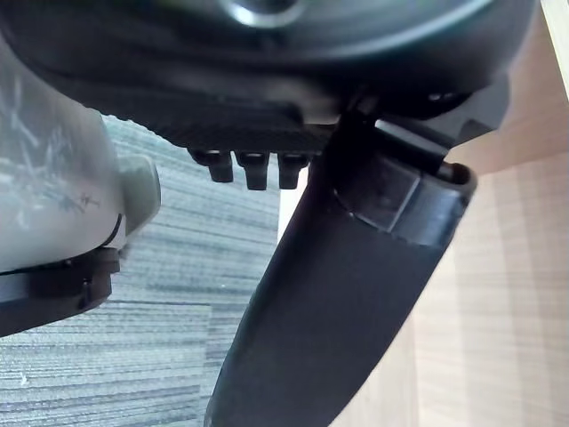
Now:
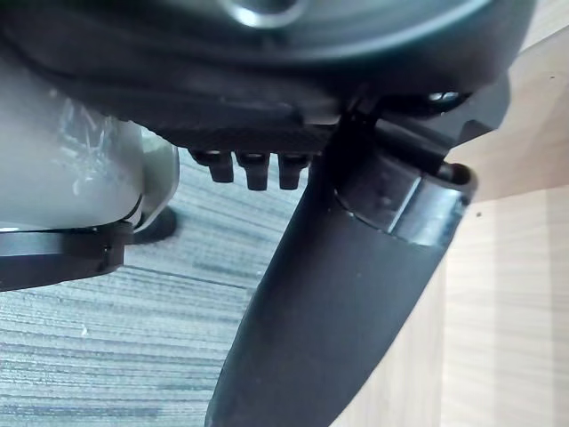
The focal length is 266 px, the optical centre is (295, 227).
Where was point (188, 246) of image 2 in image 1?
[139, 268]
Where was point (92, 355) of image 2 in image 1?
[36, 405]
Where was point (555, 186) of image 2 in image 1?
[499, 168]
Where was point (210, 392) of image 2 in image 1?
[181, 423]
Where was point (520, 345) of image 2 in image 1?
[483, 322]
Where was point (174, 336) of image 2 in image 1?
[133, 370]
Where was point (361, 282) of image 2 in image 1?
moved
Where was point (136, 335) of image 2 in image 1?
[87, 376]
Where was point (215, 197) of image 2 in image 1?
[164, 210]
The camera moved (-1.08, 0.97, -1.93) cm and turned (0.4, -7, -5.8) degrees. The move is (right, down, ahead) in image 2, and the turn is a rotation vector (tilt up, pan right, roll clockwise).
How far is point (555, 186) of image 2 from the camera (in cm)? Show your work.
Match in image 1: (499, 168)
Lens distortion: small
With the camera's turn undone = (499, 168) rotated by (-0.4, 7, 5.8) degrees = (562, 188)
Disparity in x = 562 - 555 = 7 px, too small to triangulate
Depth by eye: about 51.2 cm
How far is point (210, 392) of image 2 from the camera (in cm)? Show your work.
Match in image 1: (181, 423)
Lens distortion: small
With the camera's turn undone = (181, 423) rotated by (-0.4, 7, 5.8) degrees = (199, 406)
Disparity in y = 406 - 392 = 14 px
Pixels from centre = 406 - 227 = 179 px
Depth = (focal length * move down - pixels from centre * move ahead) / disparity = (266 * 0.97 - 179 * (-1.93)) / 14 = (258.02 - (-345.47)) / 14 = 603.49 / 14 = 43.1 cm
